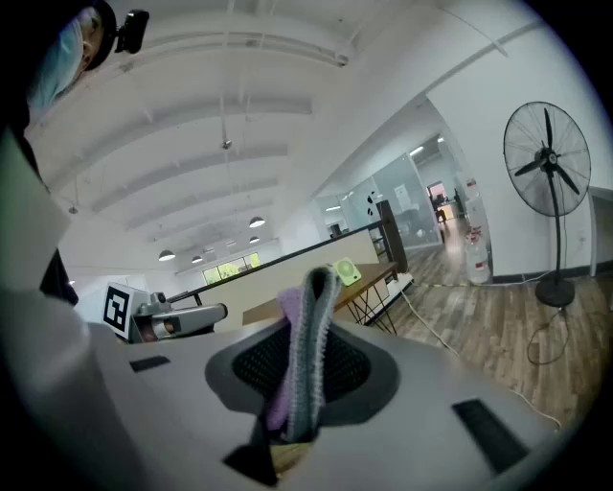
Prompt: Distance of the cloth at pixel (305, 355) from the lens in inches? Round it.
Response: 3

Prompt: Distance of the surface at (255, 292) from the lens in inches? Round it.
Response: 41

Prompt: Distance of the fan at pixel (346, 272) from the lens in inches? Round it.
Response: 33

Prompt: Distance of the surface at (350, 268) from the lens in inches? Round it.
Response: 34

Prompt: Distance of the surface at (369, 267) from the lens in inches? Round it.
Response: 40

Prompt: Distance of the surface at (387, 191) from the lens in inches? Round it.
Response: 142

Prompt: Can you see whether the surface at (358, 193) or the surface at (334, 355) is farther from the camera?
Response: surface at (358, 193)

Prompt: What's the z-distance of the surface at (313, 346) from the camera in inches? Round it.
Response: 3

